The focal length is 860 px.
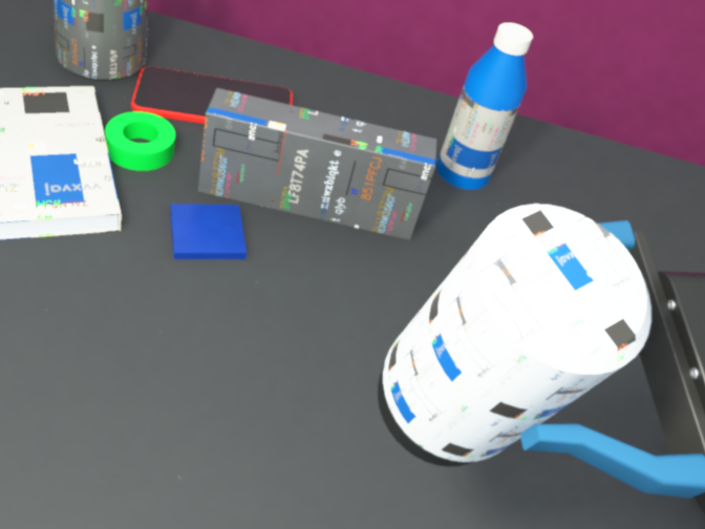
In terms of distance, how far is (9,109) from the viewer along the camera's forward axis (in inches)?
29.60

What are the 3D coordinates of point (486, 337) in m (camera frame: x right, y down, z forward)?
(0.050, 0.027, 0.323)

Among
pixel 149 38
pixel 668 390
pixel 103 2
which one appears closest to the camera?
pixel 668 390

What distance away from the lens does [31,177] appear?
697 millimetres

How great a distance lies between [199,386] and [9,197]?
0.226m

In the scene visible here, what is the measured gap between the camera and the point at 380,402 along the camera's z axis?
423 millimetres

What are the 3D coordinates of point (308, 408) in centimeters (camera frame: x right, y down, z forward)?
(-3.1, 10.4, 61.7)

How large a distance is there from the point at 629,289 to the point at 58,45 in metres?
0.669

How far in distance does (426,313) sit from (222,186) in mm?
412

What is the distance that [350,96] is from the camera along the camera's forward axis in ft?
2.979

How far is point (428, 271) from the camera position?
0.743 metres

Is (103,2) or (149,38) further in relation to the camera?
(149,38)

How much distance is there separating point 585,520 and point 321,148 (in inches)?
13.65

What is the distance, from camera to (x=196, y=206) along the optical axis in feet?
2.396

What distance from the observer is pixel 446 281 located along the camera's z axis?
0.360m

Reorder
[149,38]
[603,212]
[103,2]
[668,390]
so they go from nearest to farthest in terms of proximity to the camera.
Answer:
[668,390] → [103,2] → [603,212] → [149,38]

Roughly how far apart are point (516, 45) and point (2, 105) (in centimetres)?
45.4

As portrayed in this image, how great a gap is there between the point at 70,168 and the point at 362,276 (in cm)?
26.2

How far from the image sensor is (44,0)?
0.920 m

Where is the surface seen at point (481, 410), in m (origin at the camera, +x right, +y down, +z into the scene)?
(0.053, 0.060, 0.355)

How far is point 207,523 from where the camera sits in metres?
0.539

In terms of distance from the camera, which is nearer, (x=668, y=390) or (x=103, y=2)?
(x=668, y=390)
